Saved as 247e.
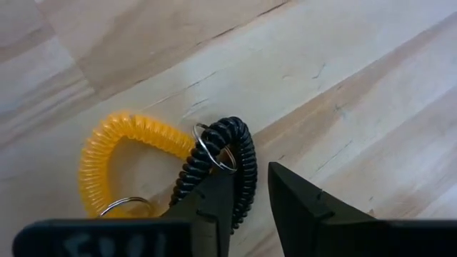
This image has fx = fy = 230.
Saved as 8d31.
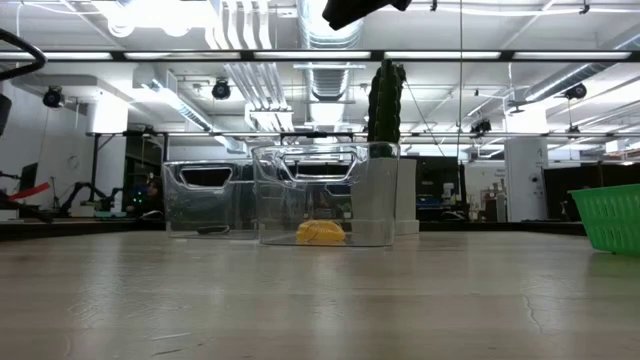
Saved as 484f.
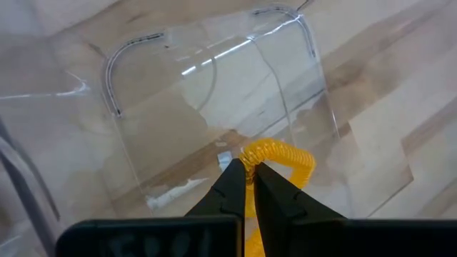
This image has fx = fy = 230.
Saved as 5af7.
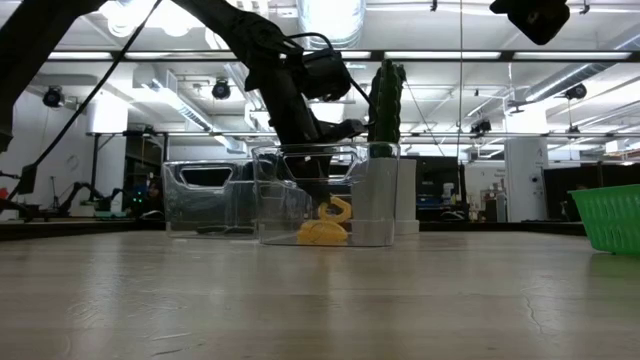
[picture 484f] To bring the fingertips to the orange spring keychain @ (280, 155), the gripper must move 0.6 inches to the right, 0.2 inches up and 0.2 inches forward.
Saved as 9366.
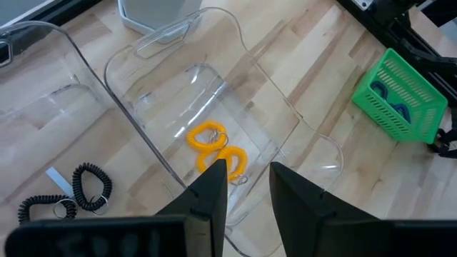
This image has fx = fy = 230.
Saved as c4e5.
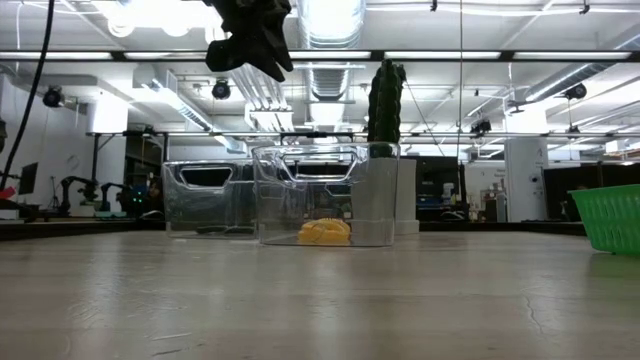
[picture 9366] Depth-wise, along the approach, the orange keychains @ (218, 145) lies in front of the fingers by 8.5 inches.
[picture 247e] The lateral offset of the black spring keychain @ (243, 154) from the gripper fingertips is 0.2 inches to the left.
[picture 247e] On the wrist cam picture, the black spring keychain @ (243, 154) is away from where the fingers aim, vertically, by 0.5 inches up.
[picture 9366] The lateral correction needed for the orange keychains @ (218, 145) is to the left.
